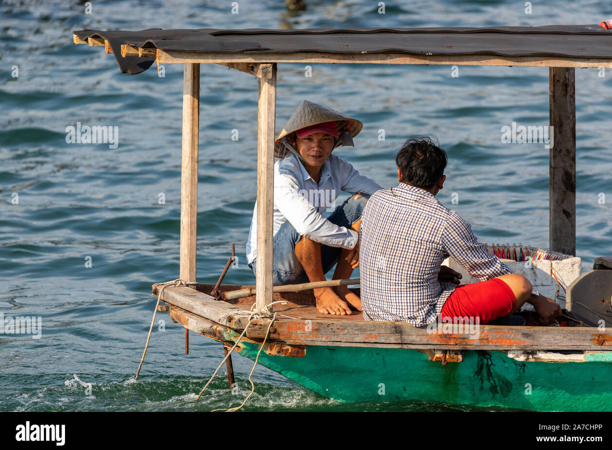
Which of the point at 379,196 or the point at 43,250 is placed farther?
the point at 43,250

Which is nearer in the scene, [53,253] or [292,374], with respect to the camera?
[292,374]

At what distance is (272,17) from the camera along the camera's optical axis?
37.1 meters

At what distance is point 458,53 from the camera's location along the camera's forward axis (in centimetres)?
793

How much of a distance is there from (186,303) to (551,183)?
13.9 feet

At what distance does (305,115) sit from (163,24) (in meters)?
26.8

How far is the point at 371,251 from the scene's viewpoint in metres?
8.55

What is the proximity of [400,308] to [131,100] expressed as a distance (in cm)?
2330

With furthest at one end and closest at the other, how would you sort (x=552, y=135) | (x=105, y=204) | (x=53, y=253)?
1. (x=105, y=204)
2. (x=53, y=253)
3. (x=552, y=135)

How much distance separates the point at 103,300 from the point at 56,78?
56.7 feet

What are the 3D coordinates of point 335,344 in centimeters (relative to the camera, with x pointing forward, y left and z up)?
(845, -16, -66)

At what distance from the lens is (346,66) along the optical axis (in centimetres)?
3368

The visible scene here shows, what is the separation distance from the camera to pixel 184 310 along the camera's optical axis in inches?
379

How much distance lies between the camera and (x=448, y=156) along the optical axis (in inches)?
1031

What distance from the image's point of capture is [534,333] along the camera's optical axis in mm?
8452

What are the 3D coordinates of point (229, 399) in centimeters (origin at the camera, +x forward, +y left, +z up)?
(1081, 54, -124)

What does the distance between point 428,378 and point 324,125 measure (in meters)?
1.98

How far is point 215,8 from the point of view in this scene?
128 ft

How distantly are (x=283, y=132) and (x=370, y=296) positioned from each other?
178 cm

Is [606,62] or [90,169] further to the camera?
[90,169]

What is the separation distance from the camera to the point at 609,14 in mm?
35726

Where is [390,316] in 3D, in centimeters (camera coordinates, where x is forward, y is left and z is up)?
(855, -47, -51)

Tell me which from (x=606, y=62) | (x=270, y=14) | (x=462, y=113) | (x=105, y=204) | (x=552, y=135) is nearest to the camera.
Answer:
(x=606, y=62)
